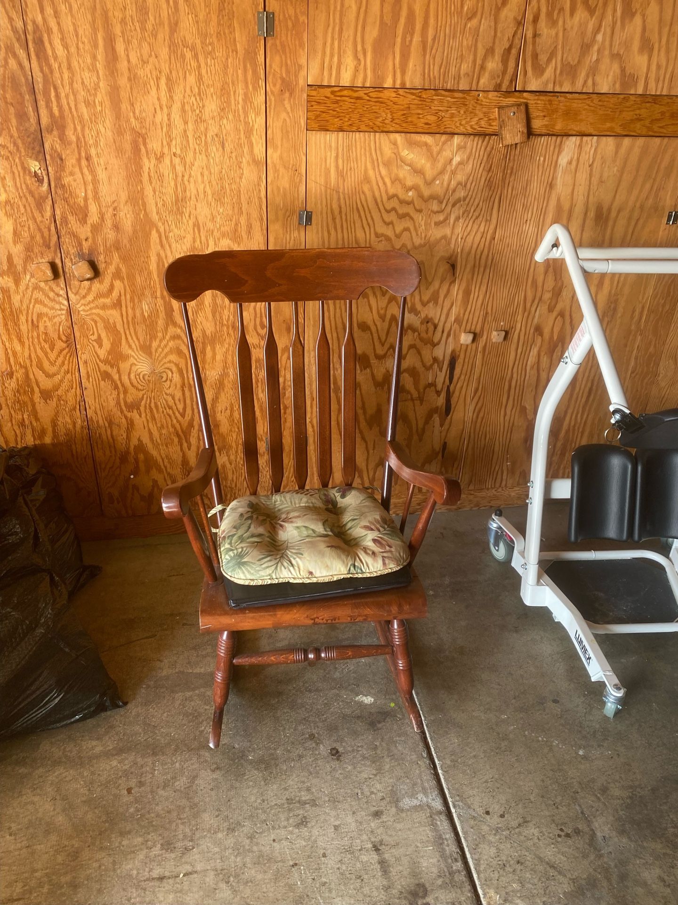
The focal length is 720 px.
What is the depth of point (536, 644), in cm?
199.6
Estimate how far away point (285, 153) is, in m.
1.92
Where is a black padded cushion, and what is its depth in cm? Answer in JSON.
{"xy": [312, 589], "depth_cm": 151.5}
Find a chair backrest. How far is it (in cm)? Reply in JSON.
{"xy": [294, 290], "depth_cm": 172.6}
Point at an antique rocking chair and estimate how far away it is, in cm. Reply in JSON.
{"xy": [304, 512], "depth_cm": 169.4}
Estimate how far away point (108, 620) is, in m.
2.05
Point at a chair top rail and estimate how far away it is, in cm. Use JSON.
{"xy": [291, 273], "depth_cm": 171.0}
